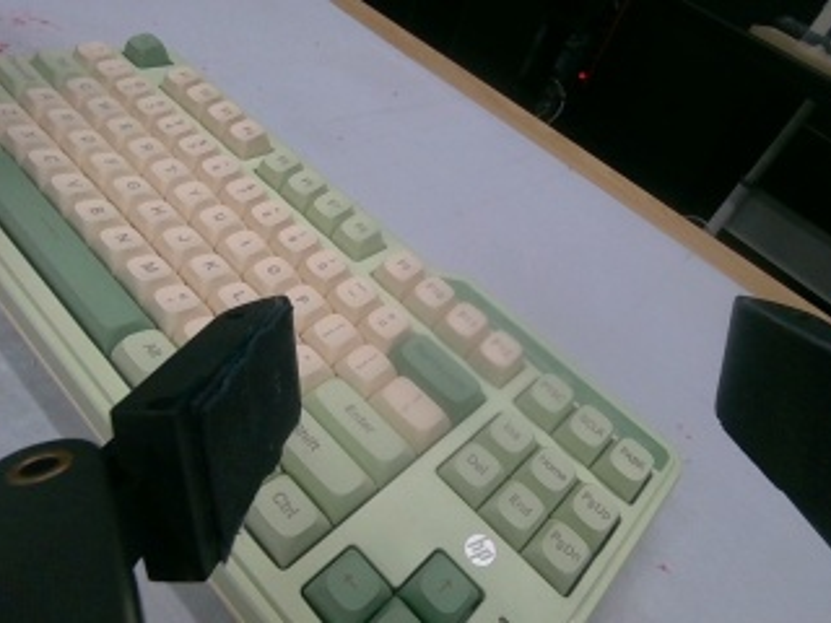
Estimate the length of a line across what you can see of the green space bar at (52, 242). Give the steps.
Real span ~ 1.8 cm
Edges: (30, 261), (70, 228)
Apparent span = sqrt((70 - 30)**2 + (261 - 228)**2) = 52 px
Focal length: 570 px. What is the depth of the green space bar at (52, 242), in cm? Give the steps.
Distance from the camera = focal length * real span / apparent span = 570 * 1.8 / 52 = 19.7 cm
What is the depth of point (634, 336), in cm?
33.3
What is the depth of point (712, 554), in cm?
23.9
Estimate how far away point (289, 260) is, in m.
0.237
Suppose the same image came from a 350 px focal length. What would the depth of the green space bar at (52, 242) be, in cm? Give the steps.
Distance from the camera = focal length * real span / apparent span = 350 * 1.8 / 52 = 12.1 cm
